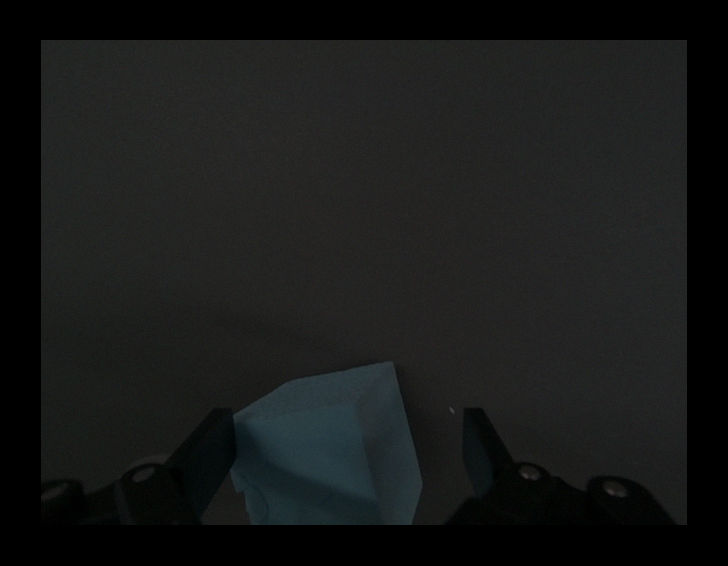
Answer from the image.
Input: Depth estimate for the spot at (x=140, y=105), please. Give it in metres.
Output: Approximately 0.211 m.
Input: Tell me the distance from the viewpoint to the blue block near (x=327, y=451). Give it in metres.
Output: Roughly 0.143 m from the viewpoint.
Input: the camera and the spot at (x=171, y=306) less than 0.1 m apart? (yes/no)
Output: no
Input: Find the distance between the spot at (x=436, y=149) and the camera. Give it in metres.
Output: The depth is 0.198 m.
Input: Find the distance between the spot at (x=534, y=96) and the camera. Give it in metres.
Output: Approximately 0.194 m.
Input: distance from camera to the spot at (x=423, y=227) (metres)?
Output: Its depth is about 0.199 m.
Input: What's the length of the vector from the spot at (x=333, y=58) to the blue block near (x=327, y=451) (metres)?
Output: Somewhere around 0.188 m.
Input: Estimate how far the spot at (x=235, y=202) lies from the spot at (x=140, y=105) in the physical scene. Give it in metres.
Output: Roughly 0.076 m.
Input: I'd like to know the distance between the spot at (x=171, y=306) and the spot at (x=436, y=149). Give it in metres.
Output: 0.163 m
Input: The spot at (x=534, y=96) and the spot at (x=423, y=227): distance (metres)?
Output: roughly 0.086 m
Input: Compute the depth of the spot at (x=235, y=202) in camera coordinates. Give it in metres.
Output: That's 0.207 m.
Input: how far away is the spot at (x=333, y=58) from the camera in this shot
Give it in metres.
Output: Maybe 0.202 m.
